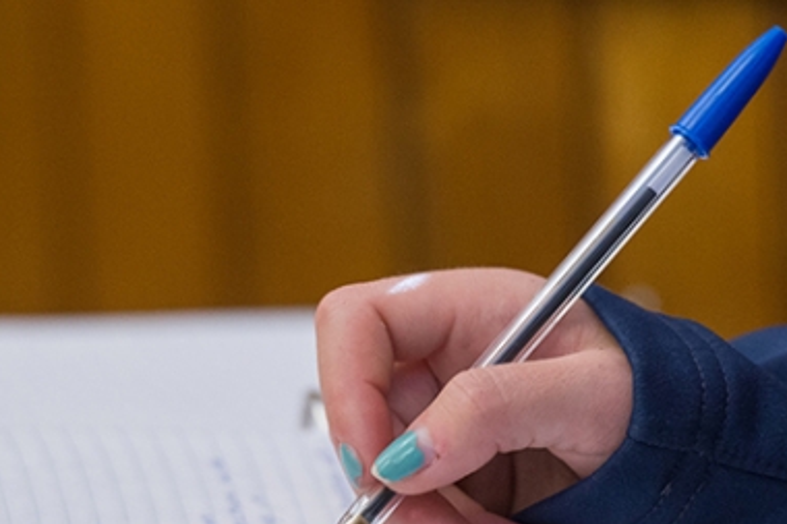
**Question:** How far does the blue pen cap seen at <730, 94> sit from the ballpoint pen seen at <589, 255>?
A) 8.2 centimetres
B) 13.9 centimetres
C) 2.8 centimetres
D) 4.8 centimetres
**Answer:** D) 4.8 centimetres

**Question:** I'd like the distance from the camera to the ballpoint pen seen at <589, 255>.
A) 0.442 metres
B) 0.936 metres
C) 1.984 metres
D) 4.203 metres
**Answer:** A) 0.442 metres

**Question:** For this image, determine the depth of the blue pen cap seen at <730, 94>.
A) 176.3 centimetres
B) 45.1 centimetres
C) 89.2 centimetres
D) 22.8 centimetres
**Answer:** B) 45.1 centimetres

